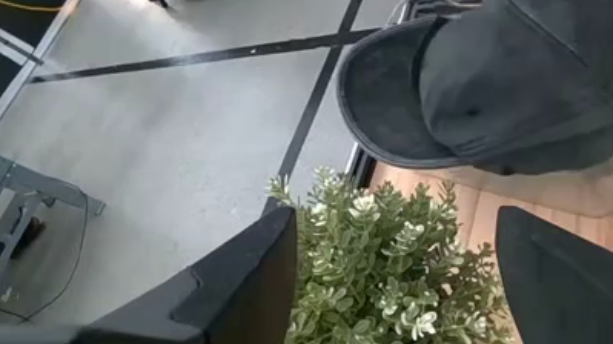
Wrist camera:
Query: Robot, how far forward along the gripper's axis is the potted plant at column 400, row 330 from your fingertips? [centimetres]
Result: 12.0 cm
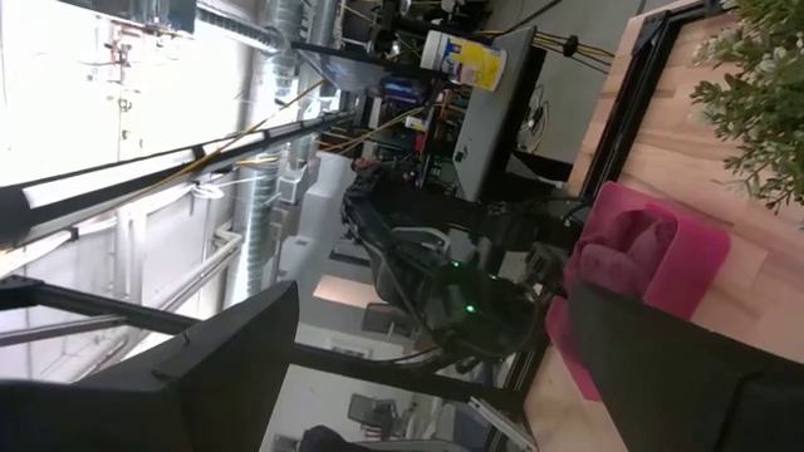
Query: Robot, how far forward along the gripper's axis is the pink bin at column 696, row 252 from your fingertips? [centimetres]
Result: 29.9 cm
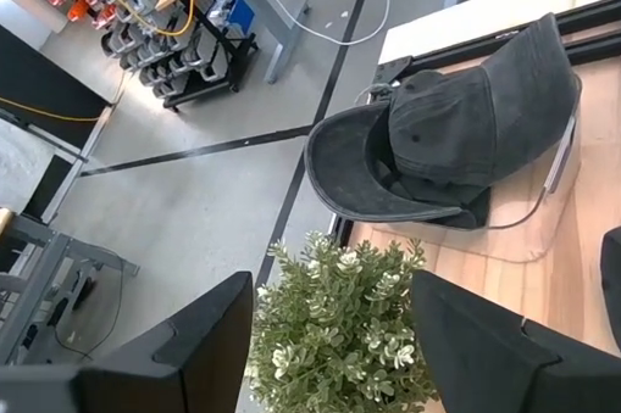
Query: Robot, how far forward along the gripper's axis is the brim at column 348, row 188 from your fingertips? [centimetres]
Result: 34.5 cm
